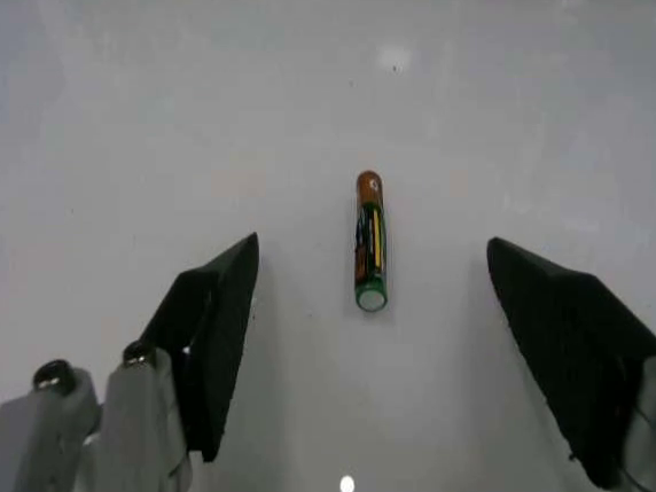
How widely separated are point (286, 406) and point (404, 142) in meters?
0.103

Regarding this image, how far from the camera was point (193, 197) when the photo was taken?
15.1 cm

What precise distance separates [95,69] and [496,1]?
0.248 m

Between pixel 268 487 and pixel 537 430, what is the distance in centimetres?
7.2

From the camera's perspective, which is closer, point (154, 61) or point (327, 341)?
point (327, 341)

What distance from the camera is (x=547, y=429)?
98 millimetres

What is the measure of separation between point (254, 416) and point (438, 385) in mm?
53

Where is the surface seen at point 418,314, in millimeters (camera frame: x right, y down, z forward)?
(29, 17, 118)

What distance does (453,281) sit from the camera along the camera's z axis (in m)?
0.125

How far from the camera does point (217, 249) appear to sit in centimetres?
13.6

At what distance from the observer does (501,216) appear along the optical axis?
0.460 ft

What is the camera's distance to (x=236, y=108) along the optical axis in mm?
185

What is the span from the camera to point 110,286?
5.07 inches

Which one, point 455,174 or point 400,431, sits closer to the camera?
point 400,431

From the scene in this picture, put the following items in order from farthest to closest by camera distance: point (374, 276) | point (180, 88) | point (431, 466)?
point (180, 88) → point (374, 276) → point (431, 466)

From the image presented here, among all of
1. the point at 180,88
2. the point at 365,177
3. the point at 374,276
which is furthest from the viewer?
the point at 180,88

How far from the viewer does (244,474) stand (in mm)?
95

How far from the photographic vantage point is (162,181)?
157 millimetres

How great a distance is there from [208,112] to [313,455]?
0.137m

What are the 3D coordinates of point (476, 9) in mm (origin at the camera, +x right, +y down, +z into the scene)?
(96, -114, 238)

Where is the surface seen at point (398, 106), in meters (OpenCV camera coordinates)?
(0.035, -0.051, 0.182)

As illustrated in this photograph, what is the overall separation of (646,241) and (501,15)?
0.487ft

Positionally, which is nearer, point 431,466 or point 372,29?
point 431,466
